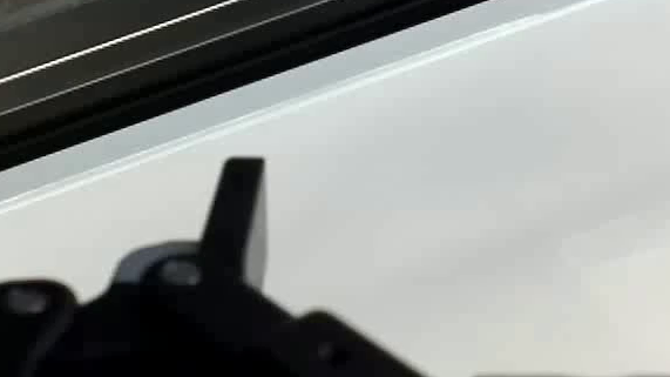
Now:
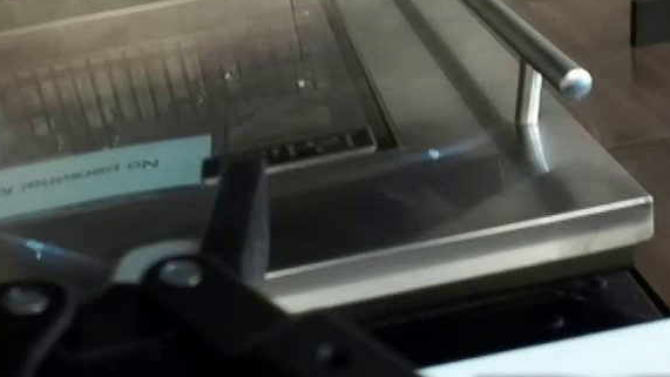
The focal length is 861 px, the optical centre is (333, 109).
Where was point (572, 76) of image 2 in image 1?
out of view
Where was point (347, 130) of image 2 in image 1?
out of view
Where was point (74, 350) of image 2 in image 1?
on the gripper
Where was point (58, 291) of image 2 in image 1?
on the gripper
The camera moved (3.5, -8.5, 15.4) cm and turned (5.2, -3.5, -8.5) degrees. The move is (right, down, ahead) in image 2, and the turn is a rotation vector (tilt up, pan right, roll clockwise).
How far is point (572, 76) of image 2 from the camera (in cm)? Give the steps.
Match in image 1: out of view, so can't triangulate
Estimated depth ≈ 32.5 cm
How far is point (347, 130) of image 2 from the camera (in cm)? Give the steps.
Match in image 1: out of view, so can't triangulate
Estimated depth ≈ 41.2 cm
